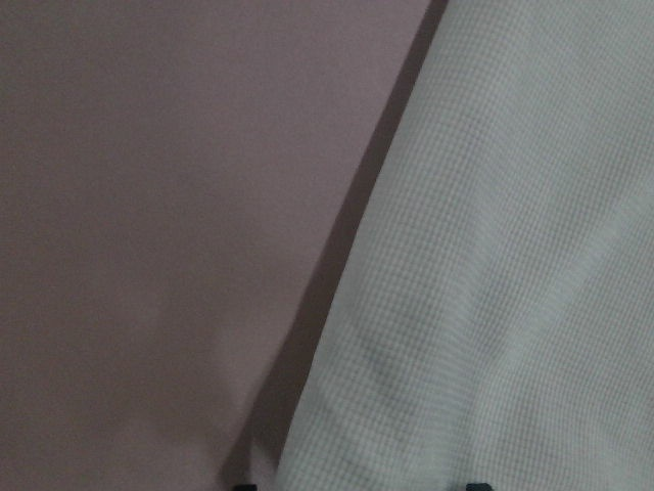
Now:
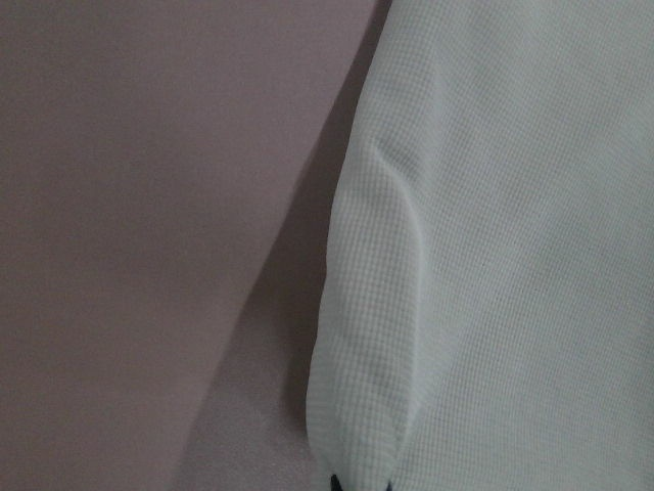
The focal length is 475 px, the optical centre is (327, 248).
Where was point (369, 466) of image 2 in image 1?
out of view
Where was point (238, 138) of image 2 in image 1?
[301, 139]
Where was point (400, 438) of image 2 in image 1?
out of view
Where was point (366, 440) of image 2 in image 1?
out of view
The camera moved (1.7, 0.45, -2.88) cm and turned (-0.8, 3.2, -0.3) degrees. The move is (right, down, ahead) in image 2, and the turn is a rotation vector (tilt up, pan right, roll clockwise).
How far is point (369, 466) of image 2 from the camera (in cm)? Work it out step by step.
Same point in image 1: out of view, so can't triangulate
Depth: about 14.0 cm
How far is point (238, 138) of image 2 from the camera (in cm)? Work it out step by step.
Same point in image 1: (301, 139)
Lens distortion: small
With the camera's turn undone = (301, 139) rotated by (0.8, -3.2, 0.3) degrees = (275, 131)
Shift in x = 275 - 238 = 37 px
Pixels from centre = 275 - 327 = -52 px
Depth = (focal length * move right - pixels from centre * move ahead) / shift = (475 * 1.7 - (-52) * (-2.88)) / 37 = (807.5 - 149.76) / 37 = 657.74 / 37 = 17.8 cm
